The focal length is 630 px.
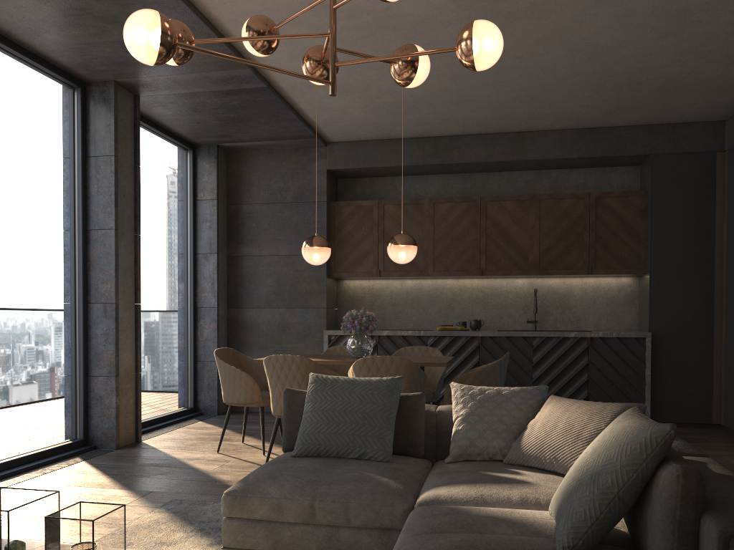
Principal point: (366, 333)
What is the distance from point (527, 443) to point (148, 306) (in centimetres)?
441

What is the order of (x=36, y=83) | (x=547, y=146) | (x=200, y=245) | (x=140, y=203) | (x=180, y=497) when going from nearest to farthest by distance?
1. (x=180, y=497)
2. (x=36, y=83)
3. (x=140, y=203)
4. (x=547, y=146)
5. (x=200, y=245)

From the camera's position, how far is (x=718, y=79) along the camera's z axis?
519 centimetres

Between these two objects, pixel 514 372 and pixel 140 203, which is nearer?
pixel 140 203

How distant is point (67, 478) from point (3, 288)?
1391 millimetres

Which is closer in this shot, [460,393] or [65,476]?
[460,393]

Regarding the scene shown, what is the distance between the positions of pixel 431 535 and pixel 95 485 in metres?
2.82

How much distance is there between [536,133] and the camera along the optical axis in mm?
6620

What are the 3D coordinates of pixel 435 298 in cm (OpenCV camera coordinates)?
(80, -40, 735)

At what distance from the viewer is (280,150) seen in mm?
7190

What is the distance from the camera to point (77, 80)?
5073 millimetres

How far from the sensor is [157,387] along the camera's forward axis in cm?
637

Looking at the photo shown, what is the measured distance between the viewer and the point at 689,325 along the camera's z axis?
20.8 feet

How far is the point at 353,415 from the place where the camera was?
3190 millimetres

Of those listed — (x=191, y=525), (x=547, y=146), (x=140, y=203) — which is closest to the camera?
(x=191, y=525)

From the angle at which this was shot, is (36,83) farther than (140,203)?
No

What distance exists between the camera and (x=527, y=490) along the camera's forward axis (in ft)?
8.55

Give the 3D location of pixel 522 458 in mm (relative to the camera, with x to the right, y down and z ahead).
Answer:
(729, 588, 2959)

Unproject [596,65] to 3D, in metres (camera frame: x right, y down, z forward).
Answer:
(1.78, -2.08, 4.92)

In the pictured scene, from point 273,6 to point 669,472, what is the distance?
364cm

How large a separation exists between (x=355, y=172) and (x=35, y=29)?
3681 millimetres

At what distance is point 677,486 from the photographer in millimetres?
1671

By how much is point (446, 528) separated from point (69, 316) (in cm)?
401
